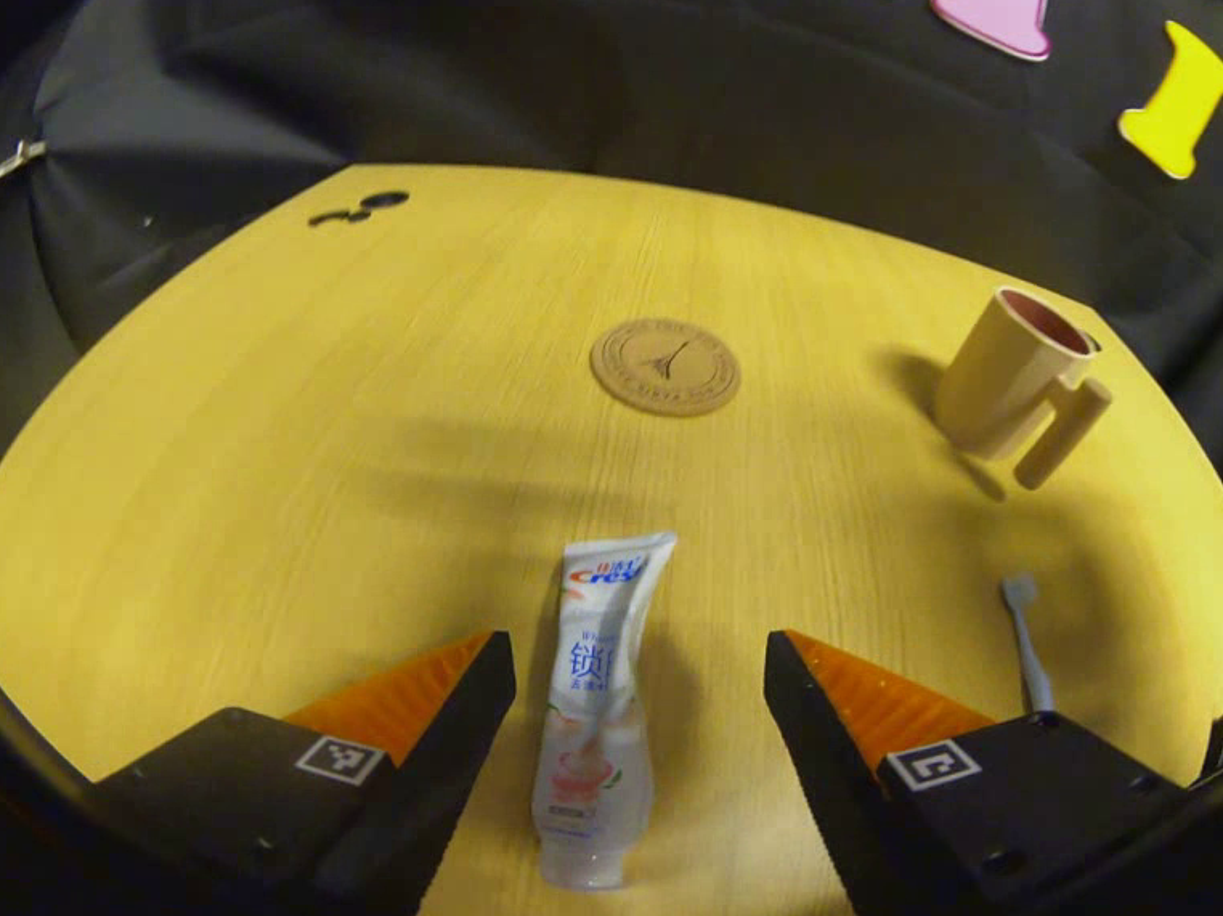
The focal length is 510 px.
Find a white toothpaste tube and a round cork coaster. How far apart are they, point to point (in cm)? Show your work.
White toothpaste tube: pixel (594, 786), depth ≈ 12.8 cm
Round cork coaster: pixel (666, 369), depth ≈ 30.3 cm
Difference in the image plane ≈ 17.4 cm
Depth difference = 30.3 − 12.8 = 17.5 cm
Distance = √(difference in the image plane² + depth difference²) = √(17.4² + 17.5²) = 24.7 cm
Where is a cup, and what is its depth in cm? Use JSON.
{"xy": [1015, 382], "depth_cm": 25.3}
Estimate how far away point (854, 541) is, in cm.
23.6
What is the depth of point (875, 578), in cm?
22.0
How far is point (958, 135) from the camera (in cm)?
38.9
